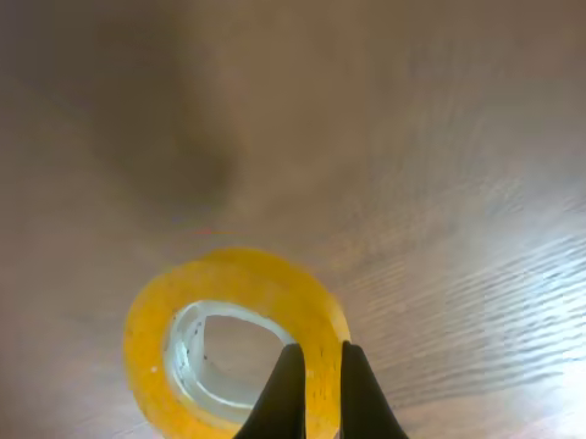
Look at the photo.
From the lens, the spot at pixel x=330, y=203 is about 0.178 meters away.
The spot at pixel x=314, y=20 sits 0.161 meters from the camera.
The range from the camera to the spot at pixel x=431, y=44 is 0.154 meters.
